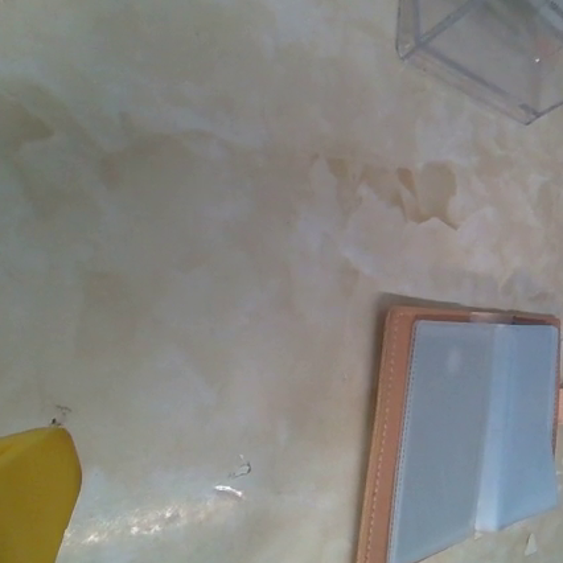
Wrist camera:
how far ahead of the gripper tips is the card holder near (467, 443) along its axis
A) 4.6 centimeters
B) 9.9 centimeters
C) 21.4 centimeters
B
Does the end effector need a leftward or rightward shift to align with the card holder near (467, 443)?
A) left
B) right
B
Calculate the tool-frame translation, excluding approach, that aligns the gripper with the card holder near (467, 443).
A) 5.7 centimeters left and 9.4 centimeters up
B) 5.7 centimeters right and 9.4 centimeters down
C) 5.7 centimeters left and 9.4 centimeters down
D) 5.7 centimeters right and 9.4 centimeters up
B
